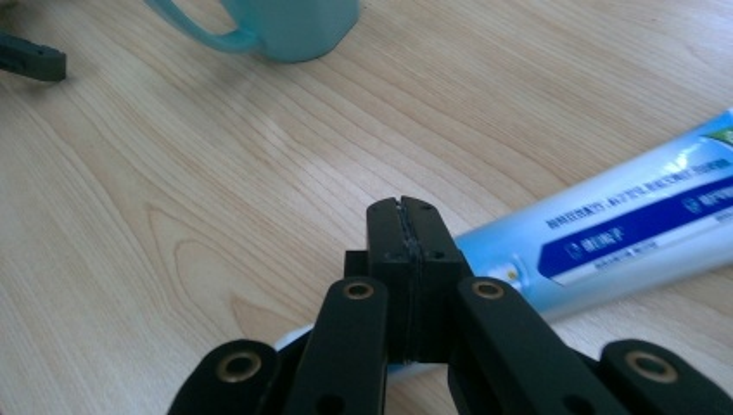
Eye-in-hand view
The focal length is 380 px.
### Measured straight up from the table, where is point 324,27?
~17 mm

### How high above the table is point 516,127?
~0 mm

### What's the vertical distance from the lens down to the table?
~158 mm

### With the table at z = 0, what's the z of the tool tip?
~52 mm

